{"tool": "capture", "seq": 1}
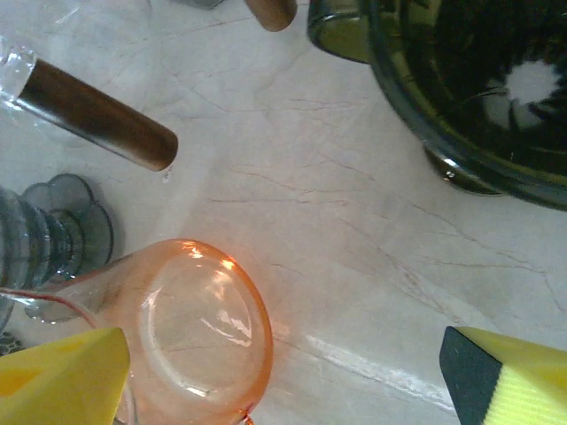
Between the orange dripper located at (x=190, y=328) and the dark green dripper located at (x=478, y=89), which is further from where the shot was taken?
The orange dripper
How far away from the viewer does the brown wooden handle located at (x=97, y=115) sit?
Around 14 cm
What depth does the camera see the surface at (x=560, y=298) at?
Around 13 cm
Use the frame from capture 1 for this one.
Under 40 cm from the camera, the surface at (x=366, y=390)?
Yes
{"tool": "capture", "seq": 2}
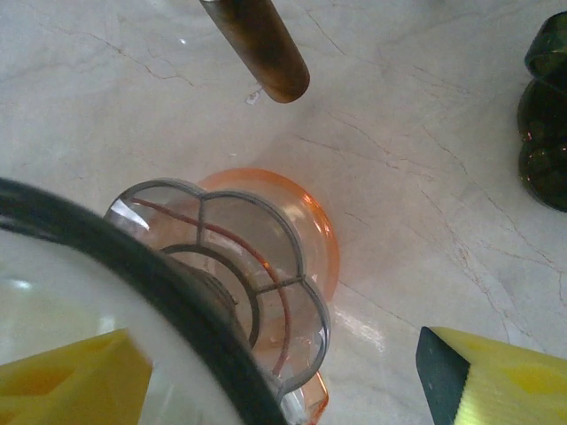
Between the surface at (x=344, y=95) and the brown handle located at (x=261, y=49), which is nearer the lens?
The brown handle located at (x=261, y=49)
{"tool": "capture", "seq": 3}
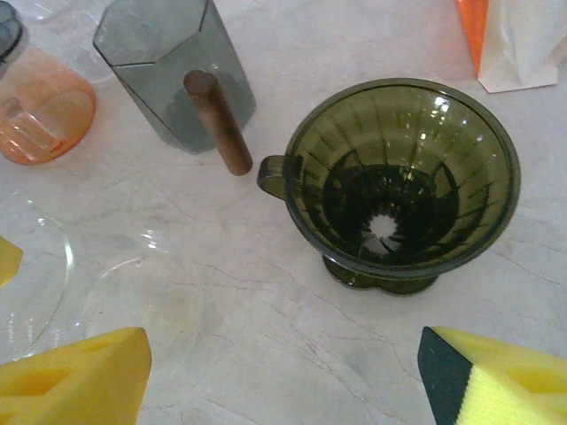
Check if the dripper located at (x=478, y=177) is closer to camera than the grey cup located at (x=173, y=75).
Yes
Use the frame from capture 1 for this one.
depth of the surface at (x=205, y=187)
Around 20 cm
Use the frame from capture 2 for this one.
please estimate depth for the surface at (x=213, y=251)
Around 12 cm
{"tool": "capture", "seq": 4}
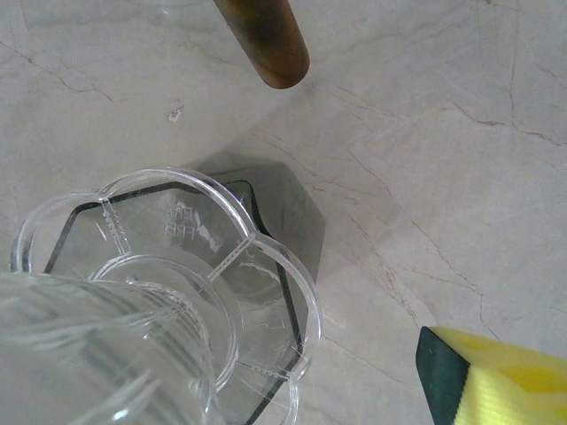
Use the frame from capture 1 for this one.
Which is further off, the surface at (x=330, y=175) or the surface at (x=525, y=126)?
The surface at (x=330, y=175)
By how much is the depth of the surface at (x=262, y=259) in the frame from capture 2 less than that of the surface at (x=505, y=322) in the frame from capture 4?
7 cm
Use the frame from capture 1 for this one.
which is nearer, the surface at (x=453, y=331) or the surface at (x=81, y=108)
The surface at (x=453, y=331)
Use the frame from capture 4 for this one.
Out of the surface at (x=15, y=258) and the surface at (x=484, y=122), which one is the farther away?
The surface at (x=15, y=258)
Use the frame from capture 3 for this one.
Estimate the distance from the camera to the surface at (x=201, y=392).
Around 22 cm
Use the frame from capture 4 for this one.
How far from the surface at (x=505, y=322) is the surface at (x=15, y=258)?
Around 29 cm
